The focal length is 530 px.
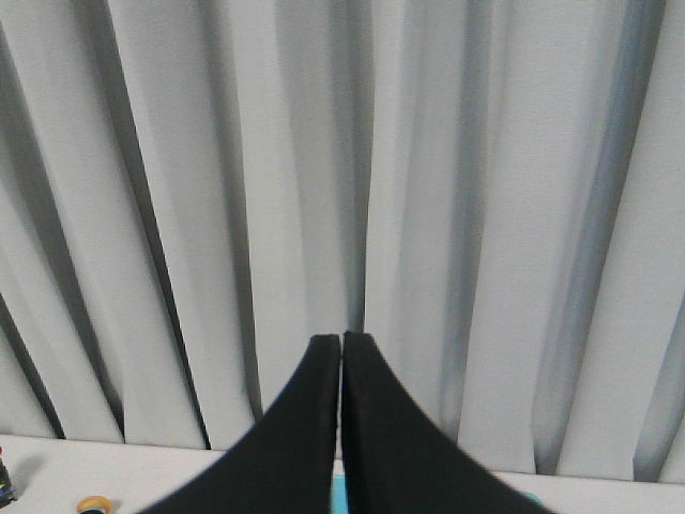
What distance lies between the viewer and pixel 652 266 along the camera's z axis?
49.0 centimetres

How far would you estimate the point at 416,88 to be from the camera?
44.5cm

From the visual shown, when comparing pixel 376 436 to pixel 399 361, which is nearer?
pixel 376 436

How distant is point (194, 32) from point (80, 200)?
0.206m

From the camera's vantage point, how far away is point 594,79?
431mm

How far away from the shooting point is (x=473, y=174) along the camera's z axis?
1.644ft

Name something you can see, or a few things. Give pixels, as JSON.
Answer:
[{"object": "box", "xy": [341, 498]}]

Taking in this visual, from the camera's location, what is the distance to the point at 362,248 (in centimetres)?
56.2

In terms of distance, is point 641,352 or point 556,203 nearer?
point 556,203

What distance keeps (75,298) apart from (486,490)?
67.8cm

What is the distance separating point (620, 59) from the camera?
0.443 meters

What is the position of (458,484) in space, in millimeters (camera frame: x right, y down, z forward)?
(14, 28, 62)

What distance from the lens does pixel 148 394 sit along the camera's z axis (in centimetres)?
67.3

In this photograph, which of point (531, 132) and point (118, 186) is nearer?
point (531, 132)

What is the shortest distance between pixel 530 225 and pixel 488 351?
155 mm

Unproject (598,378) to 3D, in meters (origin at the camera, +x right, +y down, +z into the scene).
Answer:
(0.277, 0.143, 0.566)

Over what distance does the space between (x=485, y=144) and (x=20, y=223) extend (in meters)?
0.482

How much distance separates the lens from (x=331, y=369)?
0.094m
